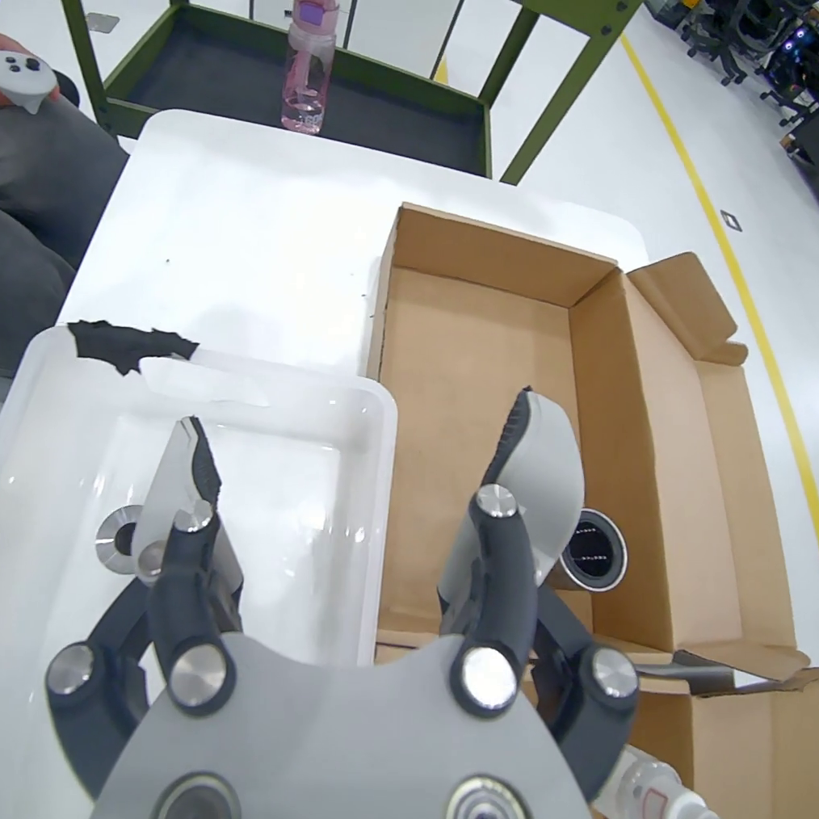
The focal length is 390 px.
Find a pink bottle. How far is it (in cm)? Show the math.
Position in the image: (308, 65)
Edges: (288, 63), (331, 68)
Apparent span = √((331 − 288)² + (68 − 63)²) = 43 px
True span ≈ 7.1 cm
Distance from the camera = focal length × true span ÷ apparent span = 390 × 7.1 ÷ 43 = 64.4 cm
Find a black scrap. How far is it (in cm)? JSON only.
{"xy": [128, 343], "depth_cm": 20.4}
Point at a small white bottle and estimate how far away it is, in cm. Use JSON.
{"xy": [657, 808], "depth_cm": 16.0}
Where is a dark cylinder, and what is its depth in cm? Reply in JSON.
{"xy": [598, 560], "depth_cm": 24.6}
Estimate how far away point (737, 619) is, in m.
0.337
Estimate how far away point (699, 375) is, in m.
0.438
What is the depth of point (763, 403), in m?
1.358
